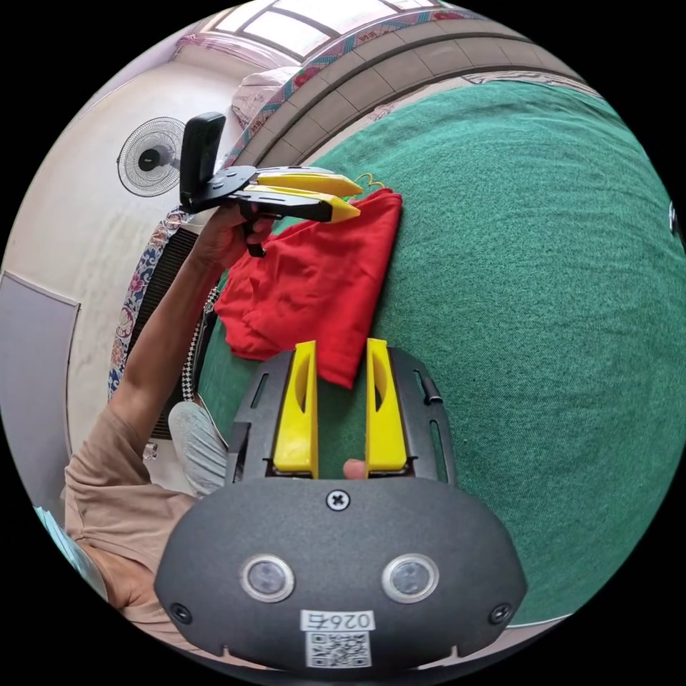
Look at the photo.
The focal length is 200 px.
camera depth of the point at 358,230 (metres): 0.310
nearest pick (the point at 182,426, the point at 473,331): point at 473,331
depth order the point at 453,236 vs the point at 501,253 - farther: point at 453,236
